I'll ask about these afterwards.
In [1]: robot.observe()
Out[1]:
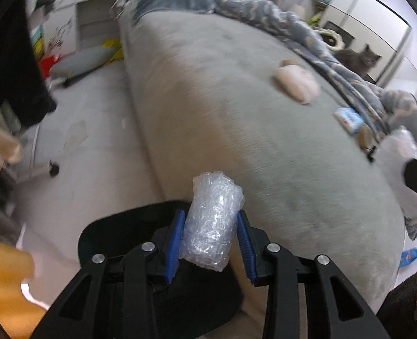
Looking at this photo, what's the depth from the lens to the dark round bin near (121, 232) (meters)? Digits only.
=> 0.223
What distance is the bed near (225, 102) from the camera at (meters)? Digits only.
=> 0.206
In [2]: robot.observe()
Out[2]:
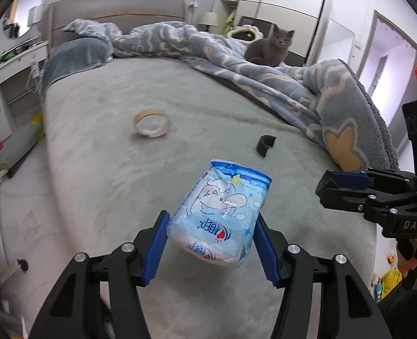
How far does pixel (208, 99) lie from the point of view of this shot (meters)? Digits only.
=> 0.406
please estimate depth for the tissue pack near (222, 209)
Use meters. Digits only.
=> 0.111
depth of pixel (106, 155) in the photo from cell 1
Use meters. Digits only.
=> 0.567
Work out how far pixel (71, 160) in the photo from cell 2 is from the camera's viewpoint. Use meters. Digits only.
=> 0.209
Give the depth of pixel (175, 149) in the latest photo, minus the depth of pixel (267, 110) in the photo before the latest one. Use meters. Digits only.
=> 0.054
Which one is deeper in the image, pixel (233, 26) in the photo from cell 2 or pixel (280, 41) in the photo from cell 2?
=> pixel (233, 26) in the photo from cell 2
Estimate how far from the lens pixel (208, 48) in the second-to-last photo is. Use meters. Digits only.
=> 0.277
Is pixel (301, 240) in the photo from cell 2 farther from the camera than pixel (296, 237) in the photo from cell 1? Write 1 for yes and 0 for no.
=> 1
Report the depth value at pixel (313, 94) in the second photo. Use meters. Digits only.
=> 0.372
